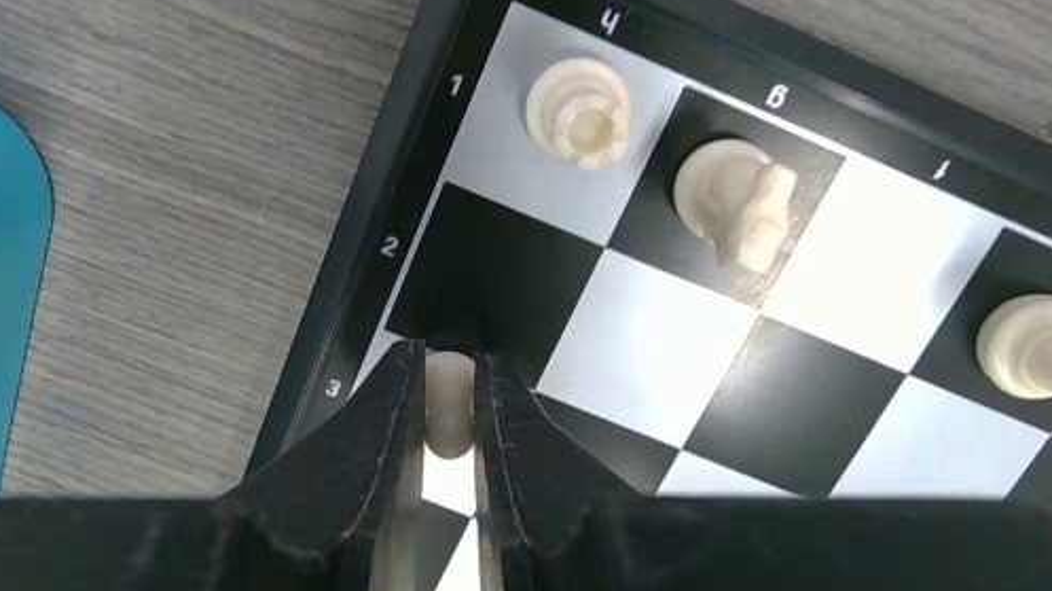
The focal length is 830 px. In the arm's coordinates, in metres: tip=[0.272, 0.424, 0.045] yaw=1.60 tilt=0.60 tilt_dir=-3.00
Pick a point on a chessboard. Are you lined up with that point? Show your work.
Chessboard: at (820, 375)
Spot straight below the gripper: (447, 370)
Offset right in the picture: about 0.070 m
Offset up in the picture: about -0.003 m
Picture right, in the arm's axes = (cos(yaw), sin(yaw)) = (cos(1.60), sin(1.60)) = (-0.029, 1.000)
Picture up, in the arm's axes = (-sin(yaw), cos(yaw)) = (-1.000, -0.029)
Move = offset right * picture right + offset up * picture up = 0.070 * (-0.029, 1.000) + (-0.003) * (-1.000, -0.029) = (0.001, 0.070) m
Target = tip + move = (0.272, 0.424) + (0.001, 0.070) = (0.273, 0.494) m
Length of the move = sqrt(0.001^2 + 0.070^2) = 0.070 m
Lined up (within 0.02 m)? 0.070 >= 0.02, so no
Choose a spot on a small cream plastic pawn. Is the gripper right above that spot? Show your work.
Small cream plastic pawn: at (735, 195)
Spot straight below the gripper: (447, 370)
Offset right in the picture: about 0.046 m
Offset up in the picture: about 0.035 m
Picture right, in the arm's axes = (cos(yaw), sin(yaw)) = (cos(1.60), sin(1.60)) = (-0.029, 1.000)
Picture up, in the arm's axes = (-sin(yaw), cos(yaw)) = (-1.000, -0.029)
Move = offset right * picture right + offset up * picture up = 0.046 * (-0.029, 1.000) + 0.035 * (-1.000, -0.029) = (-0.036, 0.045) m
Target = tip + move = (0.272, 0.424) + (-0.036, 0.045) = (0.236, 0.469) m
Length of the move = sqrt((-0.036)^2 + 0.045^2) = 0.058 m
Lined up (within 0.02 m)? 0.058 >= 0.02, so no
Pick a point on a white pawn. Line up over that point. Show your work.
White pawn: at (1040, 344)
Spot straight below the gripper: (447, 370)
Offset right in the picture: about 0.103 m
Offset up in the picture: about 0.008 m
Picture right, in the arm's axes = (cos(yaw), sin(yaw)) = (cos(1.60), sin(1.60)) = (-0.029, 1.000)
Picture up, in the arm's axes = (-sin(yaw), cos(yaw)) = (-1.000, -0.029)
Move = offset right * picture right + offset up * picture up = 0.103 * (-0.029, 1.000) + 0.008 * (-1.000, -0.029) = (-0.011, 0.103) m
Target = tip + move = (0.272, 0.424) + (-0.011, 0.103) = (0.261, 0.527) m
Length of the move = sqrt((-0.011)^2 + 0.103^2) = 0.104 m
Lined up to begin with (within 0.02 m)? 0.104 >= 0.02, so no
